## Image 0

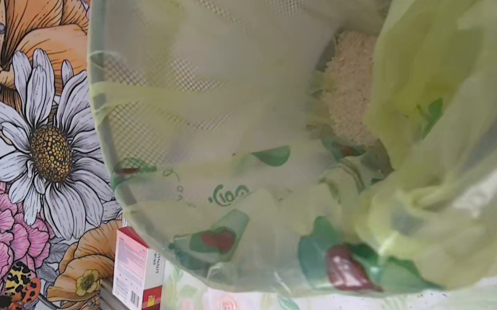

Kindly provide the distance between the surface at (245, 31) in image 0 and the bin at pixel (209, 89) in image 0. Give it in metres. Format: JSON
{"answer_m": 0.052}

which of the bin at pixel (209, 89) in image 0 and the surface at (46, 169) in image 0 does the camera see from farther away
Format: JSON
{"answer": "surface at (46, 169) in image 0"}

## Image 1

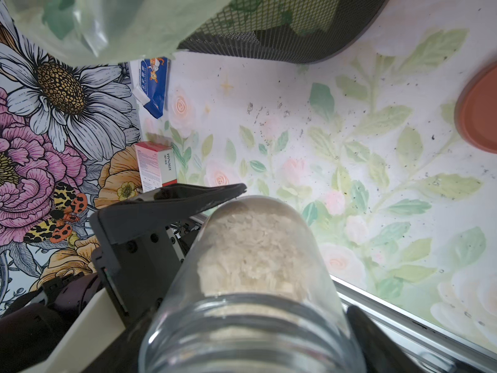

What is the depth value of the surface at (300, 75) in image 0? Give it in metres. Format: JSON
{"answer_m": 0.372}

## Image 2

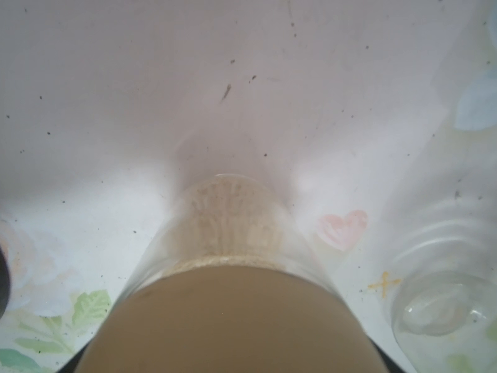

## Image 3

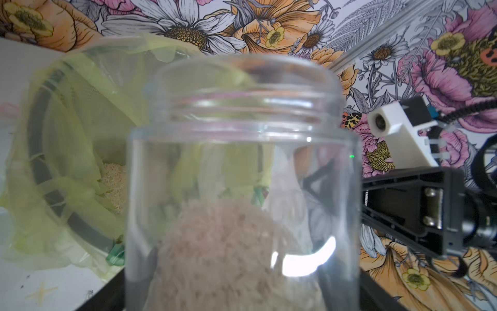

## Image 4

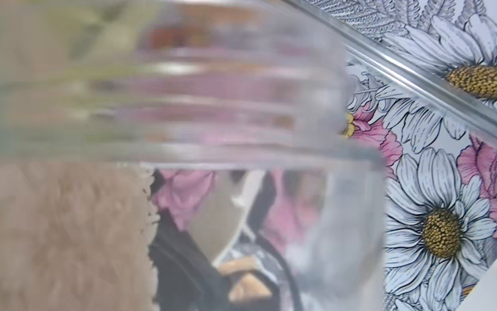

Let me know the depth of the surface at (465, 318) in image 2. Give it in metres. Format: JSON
{"answer_m": 0.207}

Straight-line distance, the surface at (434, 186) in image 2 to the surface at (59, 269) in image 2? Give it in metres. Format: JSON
{"answer_m": 0.296}

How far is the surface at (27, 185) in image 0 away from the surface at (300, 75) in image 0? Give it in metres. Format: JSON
{"answer_m": 0.492}

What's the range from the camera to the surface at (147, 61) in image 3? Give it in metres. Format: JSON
{"answer_m": 0.194}

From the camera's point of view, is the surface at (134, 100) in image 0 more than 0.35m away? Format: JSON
{"answer": false}

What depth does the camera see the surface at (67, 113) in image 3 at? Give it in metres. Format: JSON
{"answer_m": 0.147}

